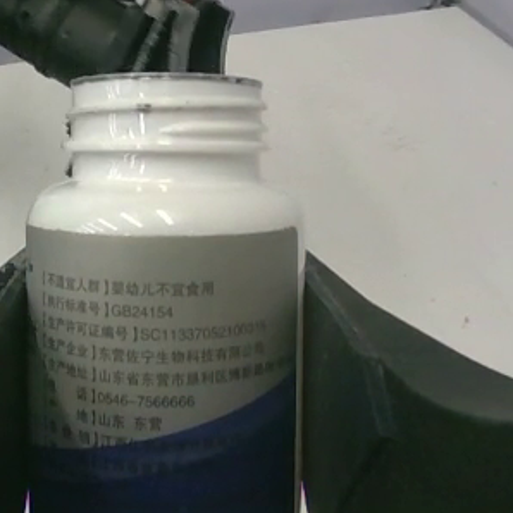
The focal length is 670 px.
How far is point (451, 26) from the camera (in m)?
0.875
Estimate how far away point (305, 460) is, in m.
0.124
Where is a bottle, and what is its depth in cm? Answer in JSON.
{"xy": [166, 253], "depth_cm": 9.9}
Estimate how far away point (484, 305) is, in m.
0.505
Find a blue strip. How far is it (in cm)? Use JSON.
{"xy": [190, 510], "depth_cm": 10.0}
